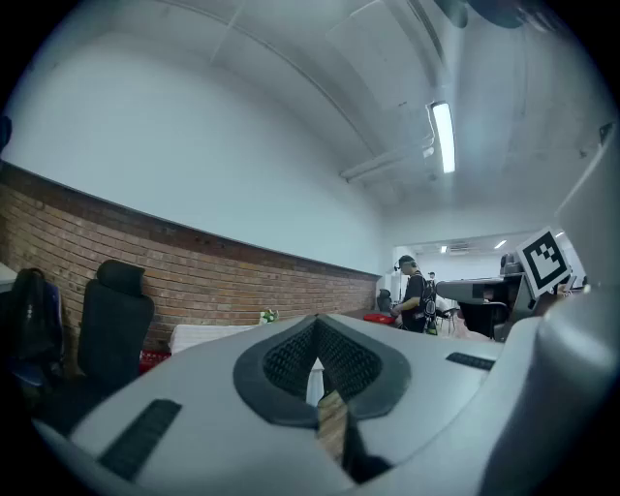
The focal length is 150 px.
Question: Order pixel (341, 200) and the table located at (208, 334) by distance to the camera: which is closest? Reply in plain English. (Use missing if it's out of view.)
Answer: The table located at (208, 334) is closest.

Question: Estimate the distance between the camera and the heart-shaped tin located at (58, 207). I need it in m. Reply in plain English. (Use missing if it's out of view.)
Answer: missing

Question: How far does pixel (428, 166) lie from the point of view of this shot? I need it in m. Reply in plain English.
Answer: 1.96 metres.

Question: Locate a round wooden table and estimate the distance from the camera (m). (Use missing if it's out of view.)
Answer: missing

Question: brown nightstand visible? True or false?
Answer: false

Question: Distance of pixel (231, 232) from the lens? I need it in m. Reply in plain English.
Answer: That's 0.96 metres.

